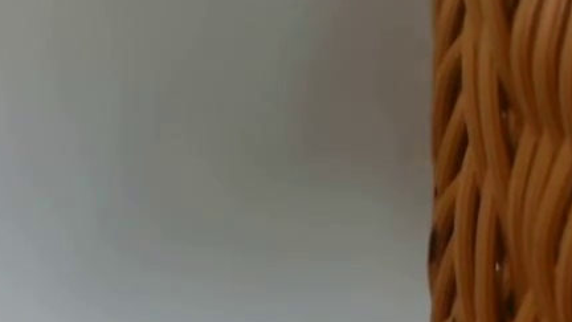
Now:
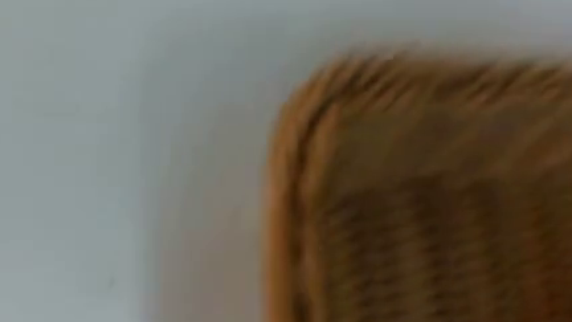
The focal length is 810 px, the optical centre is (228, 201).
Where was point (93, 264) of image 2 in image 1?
out of view
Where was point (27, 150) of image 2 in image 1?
out of view
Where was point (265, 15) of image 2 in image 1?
out of view
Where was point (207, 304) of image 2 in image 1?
[372, 56]
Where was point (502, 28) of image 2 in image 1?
out of view
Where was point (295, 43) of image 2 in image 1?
out of view
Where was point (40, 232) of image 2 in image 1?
out of view
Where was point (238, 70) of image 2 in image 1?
out of view
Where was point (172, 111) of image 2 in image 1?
out of view
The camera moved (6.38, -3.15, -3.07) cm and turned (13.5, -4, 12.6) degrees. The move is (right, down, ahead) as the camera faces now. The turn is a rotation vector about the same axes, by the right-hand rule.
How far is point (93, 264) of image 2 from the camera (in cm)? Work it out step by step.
In image 1: out of view, so can't triangulate
Estimated depth ≈ 26.4 cm
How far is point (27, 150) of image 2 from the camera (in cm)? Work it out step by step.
In image 1: out of view, so can't triangulate
Estimated depth ≈ 25.7 cm
